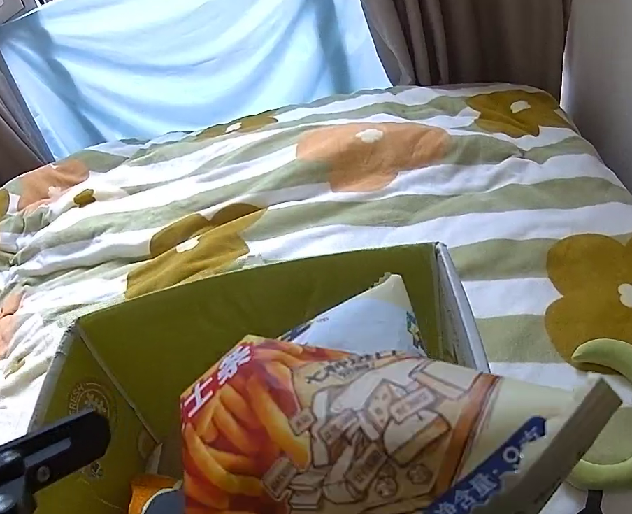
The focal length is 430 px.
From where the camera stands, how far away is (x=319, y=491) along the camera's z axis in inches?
2.56

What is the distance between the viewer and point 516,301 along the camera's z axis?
1.697 ft

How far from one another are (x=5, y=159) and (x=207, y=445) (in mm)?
1602

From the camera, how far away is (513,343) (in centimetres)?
47.5

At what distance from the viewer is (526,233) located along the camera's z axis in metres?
0.591

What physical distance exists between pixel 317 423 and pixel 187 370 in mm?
221

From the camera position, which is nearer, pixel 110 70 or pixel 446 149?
pixel 446 149

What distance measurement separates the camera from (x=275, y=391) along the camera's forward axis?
79 mm

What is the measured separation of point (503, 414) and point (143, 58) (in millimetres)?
1471

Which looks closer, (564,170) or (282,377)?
(282,377)

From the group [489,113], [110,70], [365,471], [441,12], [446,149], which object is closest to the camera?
[365,471]

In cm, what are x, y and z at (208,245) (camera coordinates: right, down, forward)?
(-18.5, -2.4, 73.3)

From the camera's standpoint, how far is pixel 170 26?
1154 mm

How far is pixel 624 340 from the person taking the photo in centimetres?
42.1

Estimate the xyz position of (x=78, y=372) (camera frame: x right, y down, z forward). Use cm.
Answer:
(-15.7, 6.8, 24.4)

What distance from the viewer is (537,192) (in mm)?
648

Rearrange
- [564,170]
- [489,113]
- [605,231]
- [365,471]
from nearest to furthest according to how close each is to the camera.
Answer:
[365,471]
[605,231]
[564,170]
[489,113]

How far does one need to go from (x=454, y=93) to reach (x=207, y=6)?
75.7cm

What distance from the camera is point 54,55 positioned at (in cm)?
115.6

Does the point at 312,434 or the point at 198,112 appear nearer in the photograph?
the point at 312,434

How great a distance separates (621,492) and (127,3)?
1579 mm

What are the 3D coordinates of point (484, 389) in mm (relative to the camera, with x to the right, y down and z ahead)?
(28, 21, 64)

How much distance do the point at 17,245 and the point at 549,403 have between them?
127.3 cm
